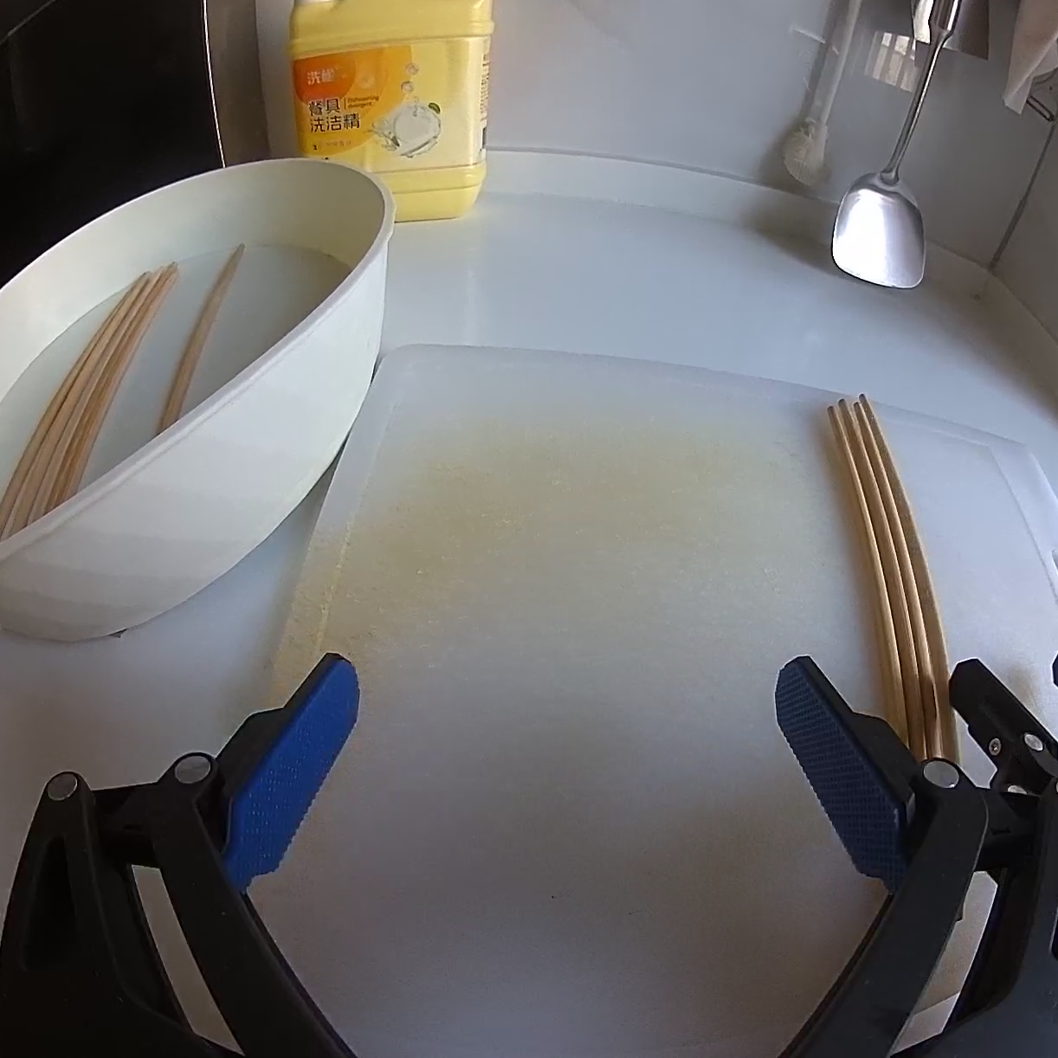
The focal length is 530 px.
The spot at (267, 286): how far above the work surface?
21 millimeters.
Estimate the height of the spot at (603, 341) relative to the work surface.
0 millimeters.
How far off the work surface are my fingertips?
29 millimeters.
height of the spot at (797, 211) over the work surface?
23 millimeters.
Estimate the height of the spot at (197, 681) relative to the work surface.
0 millimeters.
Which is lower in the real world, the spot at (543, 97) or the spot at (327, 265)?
The spot at (327, 265).
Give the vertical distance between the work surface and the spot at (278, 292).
21 millimeters.
